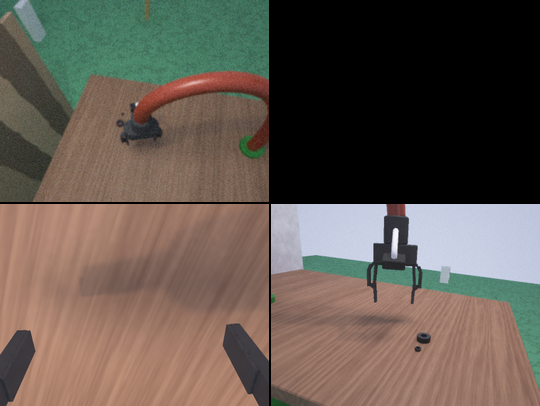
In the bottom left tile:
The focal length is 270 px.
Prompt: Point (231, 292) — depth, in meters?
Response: 0.184 m.

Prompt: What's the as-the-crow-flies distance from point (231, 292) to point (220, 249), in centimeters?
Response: 3.2 cm.

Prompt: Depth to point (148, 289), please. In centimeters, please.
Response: 18.1 cm.

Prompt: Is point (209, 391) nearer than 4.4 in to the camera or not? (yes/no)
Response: No.

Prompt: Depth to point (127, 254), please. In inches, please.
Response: 6.7 in.

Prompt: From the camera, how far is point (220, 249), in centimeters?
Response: 17.0 cm.

